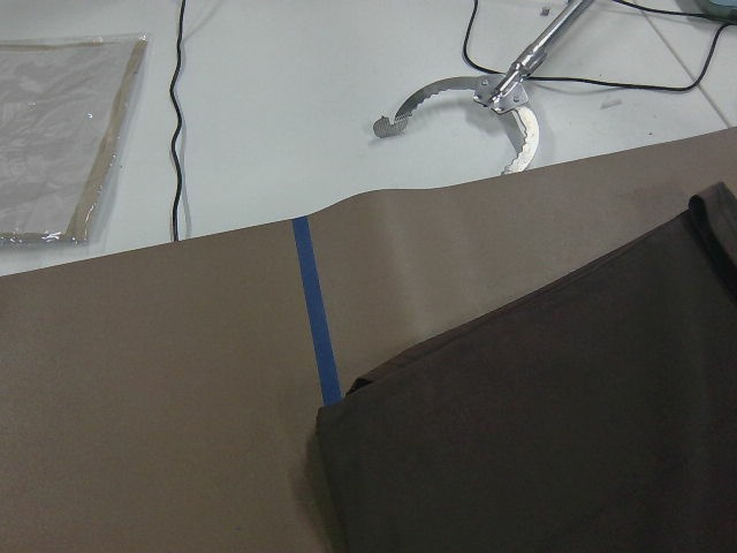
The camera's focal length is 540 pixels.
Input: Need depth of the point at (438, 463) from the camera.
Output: About 26.6 cm.
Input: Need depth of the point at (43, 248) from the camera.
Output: About 47.4 cm.
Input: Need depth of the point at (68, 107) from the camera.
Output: About 55.3 cm.
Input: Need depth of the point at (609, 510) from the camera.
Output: About 25.5 cm.
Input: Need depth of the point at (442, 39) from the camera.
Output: About 58.6 cm.
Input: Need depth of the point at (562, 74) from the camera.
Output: About 55.0 cm.
